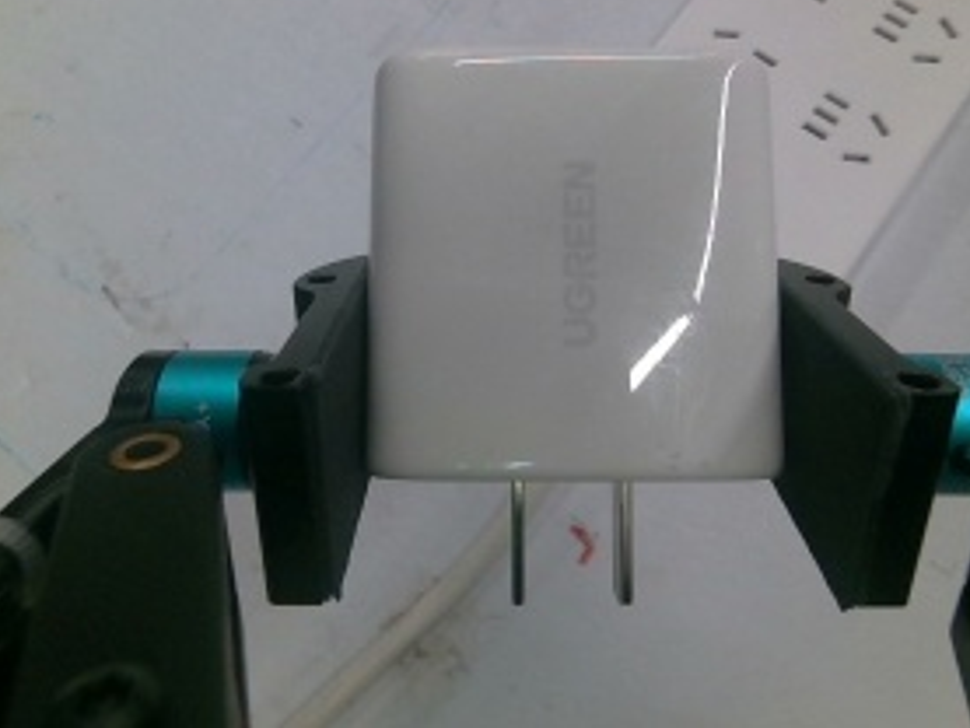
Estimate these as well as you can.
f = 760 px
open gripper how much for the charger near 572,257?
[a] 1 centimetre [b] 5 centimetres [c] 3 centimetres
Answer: b
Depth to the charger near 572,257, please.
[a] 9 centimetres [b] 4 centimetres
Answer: a
